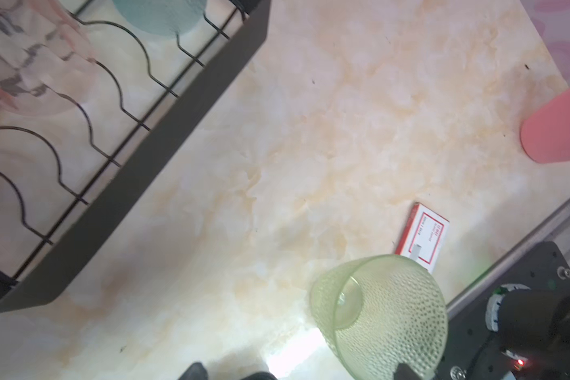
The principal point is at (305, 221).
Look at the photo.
Along the camera's axes (x right, y down, z forward), how many millimetres is the opaque pink cup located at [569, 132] from the gripper's fingertips in x, in y, and in z? Make each value positive if it lies on that axis's positive side of the fingertips.
=> (281, -139, 184)
